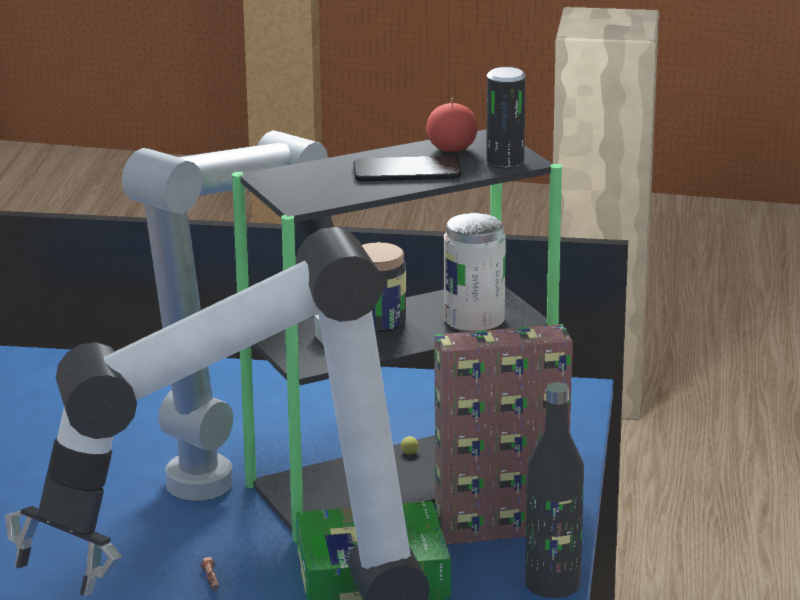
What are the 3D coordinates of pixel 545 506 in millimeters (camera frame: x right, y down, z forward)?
(194, 275, 2894)

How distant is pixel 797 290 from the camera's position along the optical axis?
17.647 ft

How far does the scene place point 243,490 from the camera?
3.225m

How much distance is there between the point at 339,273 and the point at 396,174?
1.493 ft

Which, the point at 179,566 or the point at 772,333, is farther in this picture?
the point at 772,333

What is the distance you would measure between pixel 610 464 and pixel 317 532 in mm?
953

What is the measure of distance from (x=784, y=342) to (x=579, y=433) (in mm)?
1846

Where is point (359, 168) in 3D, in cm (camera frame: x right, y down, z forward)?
(-5.6, -18.3, 302.5)

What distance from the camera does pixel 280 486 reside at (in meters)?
3.214

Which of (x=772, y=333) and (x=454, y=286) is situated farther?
(x=772, y=333)

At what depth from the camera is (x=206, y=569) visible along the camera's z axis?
300.0 centimetres

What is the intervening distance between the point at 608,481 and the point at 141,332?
0.862m

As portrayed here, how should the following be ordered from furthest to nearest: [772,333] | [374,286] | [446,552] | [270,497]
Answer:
[772,333] → [270,497] → [446,552] → [374,286]

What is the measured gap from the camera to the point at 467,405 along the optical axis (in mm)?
2992

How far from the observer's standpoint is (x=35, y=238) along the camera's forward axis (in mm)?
3782

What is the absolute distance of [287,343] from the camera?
9.711 feet

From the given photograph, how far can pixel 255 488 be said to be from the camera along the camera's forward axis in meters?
3.224
